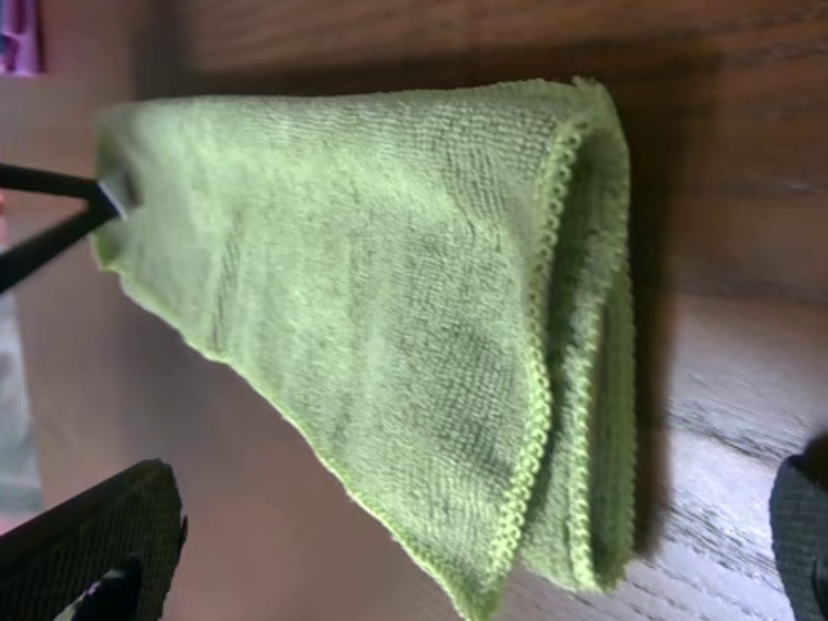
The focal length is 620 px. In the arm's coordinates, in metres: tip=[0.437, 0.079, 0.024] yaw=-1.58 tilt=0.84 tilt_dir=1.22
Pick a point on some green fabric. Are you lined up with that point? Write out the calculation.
Green fabric: at (371, 238)
Where the gripper would land if lowered vertically: (564, 459)
Offset right in the picture ~ -0.062 m
Offset up in the picture ~ 0.034 m
Picture right, in the arm's axes = (cos(yaw), sin(yaw)) = (cos(-1.58), sin(-1.58)) = (-0.009, -1.000)
Picture up, in the arm's axes = (-sin(yaw), cos(yaw)) = (1.000, -0.009)
Move = offset right * picture right + offset up * picture up = -0.062 * (-0.009, -1.000) + 0.034 * (1.000, -0.009) = (0.035, 0.062) m
Target = tip + move = (0.437, 0.079) + (0.035, 0.062) = (0.472, 0.141) m
Distance to move = sqrt(0.035**2 + 0.062**2) = 0.071 m
Lined up (within 0.02 m)? 0.071 >= 0.02, so no
